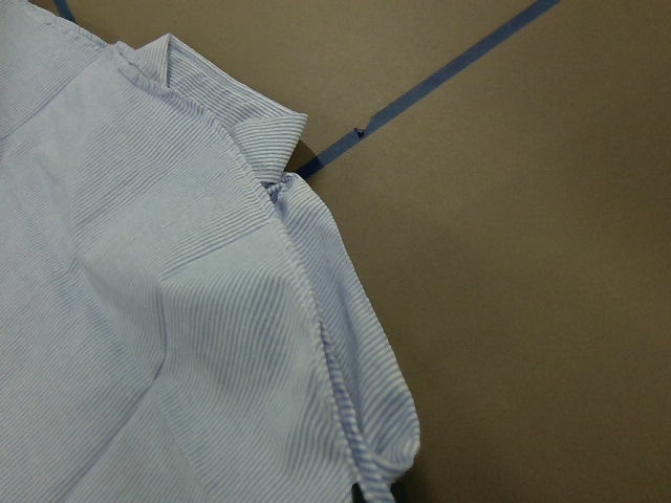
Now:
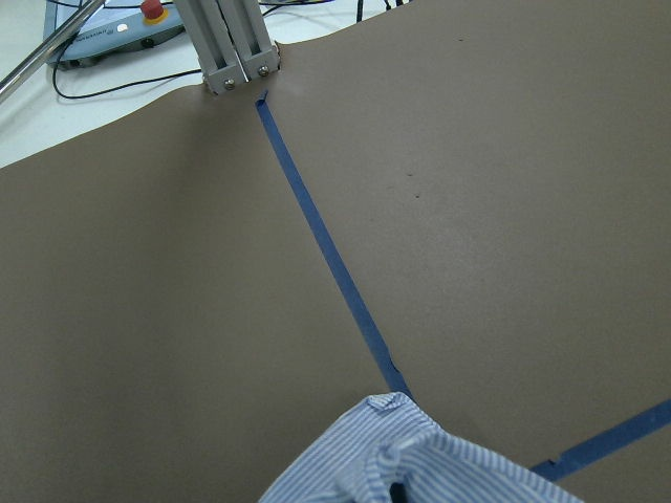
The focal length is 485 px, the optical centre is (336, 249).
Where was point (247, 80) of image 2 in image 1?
out of view
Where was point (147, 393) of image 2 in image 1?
out of view
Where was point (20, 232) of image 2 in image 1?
out of view
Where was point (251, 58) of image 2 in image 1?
out of view
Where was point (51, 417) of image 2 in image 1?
out of view
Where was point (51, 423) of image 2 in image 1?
out of view
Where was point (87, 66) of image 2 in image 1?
out of view
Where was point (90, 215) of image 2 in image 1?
out of view
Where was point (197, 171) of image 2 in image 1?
out of view
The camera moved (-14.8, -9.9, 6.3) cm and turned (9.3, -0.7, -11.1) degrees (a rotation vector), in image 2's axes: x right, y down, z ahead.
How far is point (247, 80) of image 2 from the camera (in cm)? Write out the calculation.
In image 1: out of view, so can't triangulate
Depth by eye ≈ 43.8 cm
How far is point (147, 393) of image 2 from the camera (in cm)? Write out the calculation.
In image 1: out of view, so can't triangulate
Depth by eye ≈ 30.0 cm
